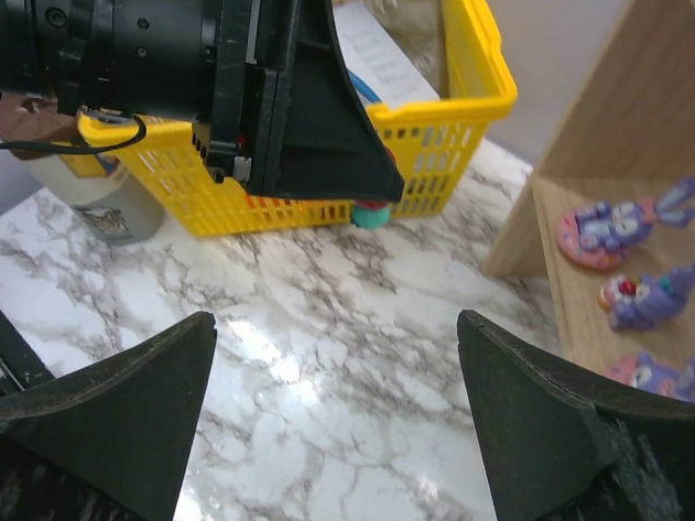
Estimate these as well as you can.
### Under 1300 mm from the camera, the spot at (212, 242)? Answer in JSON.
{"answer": true}

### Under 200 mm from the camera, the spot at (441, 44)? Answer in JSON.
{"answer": false}

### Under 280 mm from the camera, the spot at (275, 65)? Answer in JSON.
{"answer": true}

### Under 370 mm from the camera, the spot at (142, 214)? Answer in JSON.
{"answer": false}

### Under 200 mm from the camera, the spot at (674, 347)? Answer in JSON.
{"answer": false}

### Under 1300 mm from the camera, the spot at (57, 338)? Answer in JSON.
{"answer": true}

